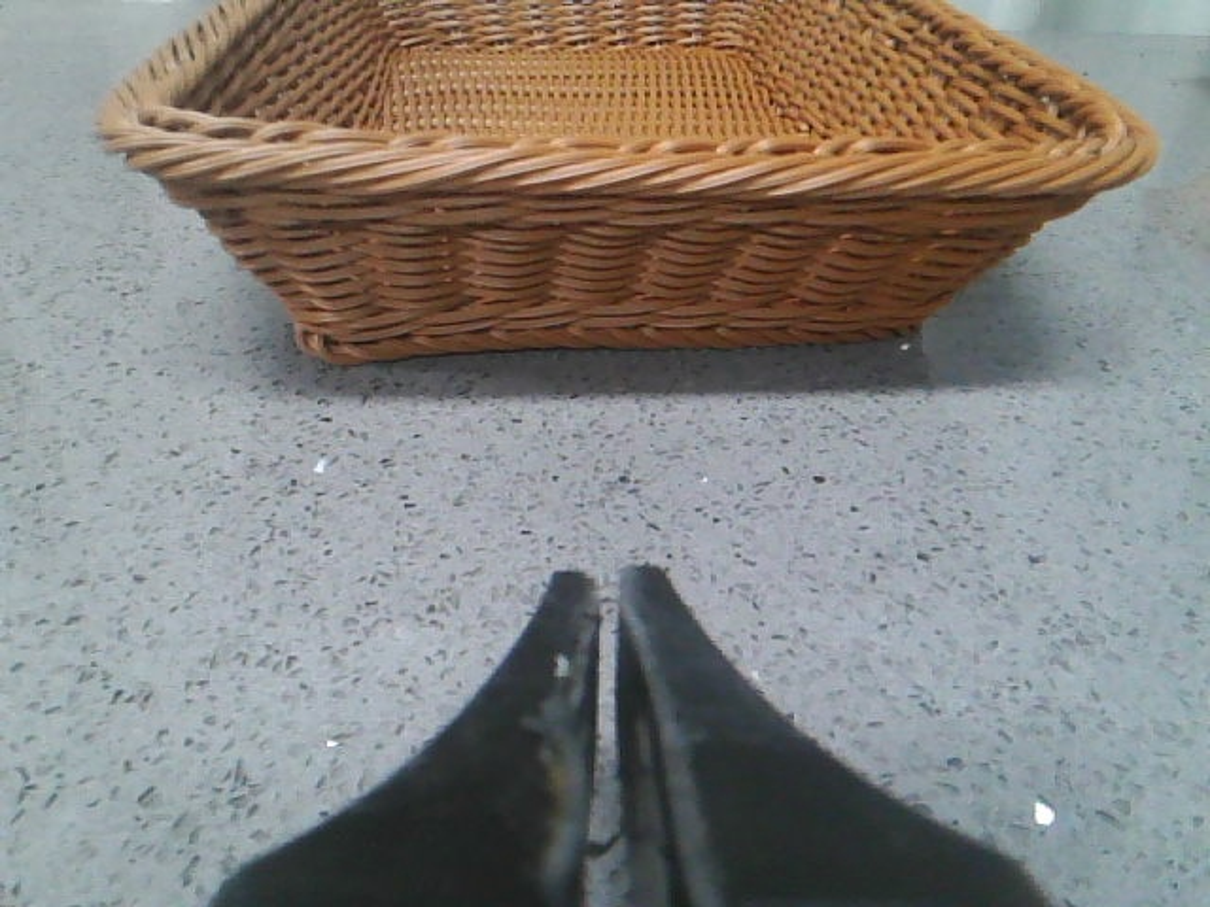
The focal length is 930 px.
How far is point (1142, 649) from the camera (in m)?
0.176
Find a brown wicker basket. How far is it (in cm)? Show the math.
Pixel: (624, 248)
Opposite edges: (159, 182), (1127, 182)
Apparent span = 1127 - 159 = 968 px
Actual span ≈ 20.5 cm
Depth = focal length · actual span / apparent span = 930 · 20.5 / 968 = 19.7 cm
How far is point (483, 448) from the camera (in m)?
0.216
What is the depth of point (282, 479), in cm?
20.5
